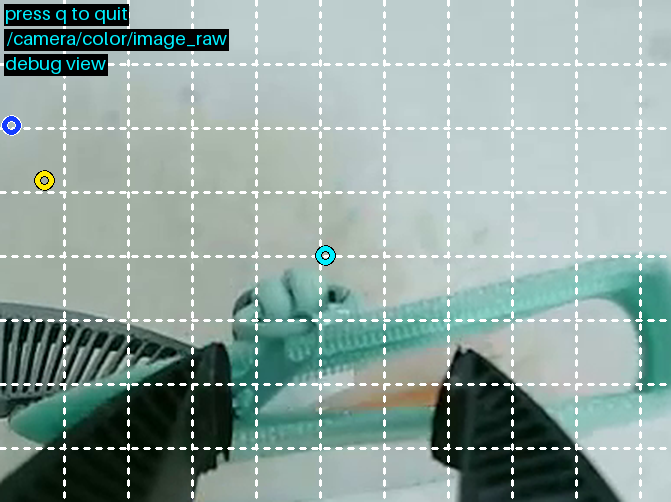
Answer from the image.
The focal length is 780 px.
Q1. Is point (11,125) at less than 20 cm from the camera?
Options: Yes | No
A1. No

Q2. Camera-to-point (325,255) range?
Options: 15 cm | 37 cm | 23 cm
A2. 37 cm

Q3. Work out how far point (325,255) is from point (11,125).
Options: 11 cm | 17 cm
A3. 17 cm

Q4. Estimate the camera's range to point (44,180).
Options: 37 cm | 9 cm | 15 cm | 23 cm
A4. 37 cm

